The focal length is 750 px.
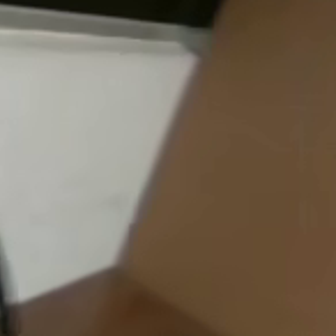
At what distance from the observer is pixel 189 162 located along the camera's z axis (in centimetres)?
113.3

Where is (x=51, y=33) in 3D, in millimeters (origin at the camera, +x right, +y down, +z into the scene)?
(-120, -138, 769)

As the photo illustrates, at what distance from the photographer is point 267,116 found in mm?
1073

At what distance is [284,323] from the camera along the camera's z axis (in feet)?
3.594

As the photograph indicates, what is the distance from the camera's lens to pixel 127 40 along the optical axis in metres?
0.920

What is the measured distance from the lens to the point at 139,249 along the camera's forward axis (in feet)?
3.884

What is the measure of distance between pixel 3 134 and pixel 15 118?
2.1 centimetres

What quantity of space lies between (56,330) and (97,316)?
0.321 ft

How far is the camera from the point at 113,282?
116.2cm

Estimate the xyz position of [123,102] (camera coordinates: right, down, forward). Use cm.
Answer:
(-6.0, -8.3, 96.8)

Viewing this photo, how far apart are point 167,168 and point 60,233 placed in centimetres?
22.7

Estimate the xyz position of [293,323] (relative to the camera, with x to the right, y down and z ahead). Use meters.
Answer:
(0.165, 0.215, 1.089)

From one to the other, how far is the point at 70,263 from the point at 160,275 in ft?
0.542

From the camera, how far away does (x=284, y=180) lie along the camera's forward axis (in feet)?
3.523

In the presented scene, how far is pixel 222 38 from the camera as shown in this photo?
108.9 cm

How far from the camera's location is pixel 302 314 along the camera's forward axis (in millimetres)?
1084

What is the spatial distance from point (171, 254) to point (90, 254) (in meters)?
0.128
